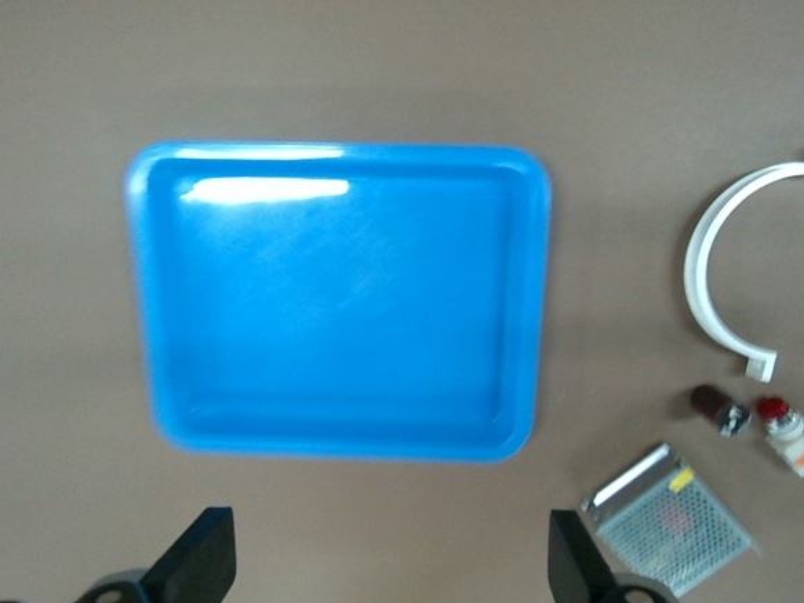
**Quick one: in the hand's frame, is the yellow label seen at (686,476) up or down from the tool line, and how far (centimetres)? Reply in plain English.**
For the arm to point straight at the yellow label seen at (686,476), its up/down shift in the gripper frame is 8.6 centimetres down.

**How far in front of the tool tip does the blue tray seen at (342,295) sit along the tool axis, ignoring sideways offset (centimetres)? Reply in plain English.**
Along where the gripper points, the separation between its tips and the blue tray seen at (342,295) is 31.1 centimetres.

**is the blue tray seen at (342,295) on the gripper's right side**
nope

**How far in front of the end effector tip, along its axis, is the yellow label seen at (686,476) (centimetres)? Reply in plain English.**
Projected onto the approach axis, the distance from the fingertips to the yellow label seen at (686,476) comes to 29.5 centimetres.

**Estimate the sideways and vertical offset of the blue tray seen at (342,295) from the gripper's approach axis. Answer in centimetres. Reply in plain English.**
The alignment correction needed for the blue tray seen at (342,295) in gripper coordinates is 6.2 centimetres left and 7.1 centimetres up.

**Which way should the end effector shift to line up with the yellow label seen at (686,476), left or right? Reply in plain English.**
To line up with the yellow label seen at (686,476), the gripper must shift right.

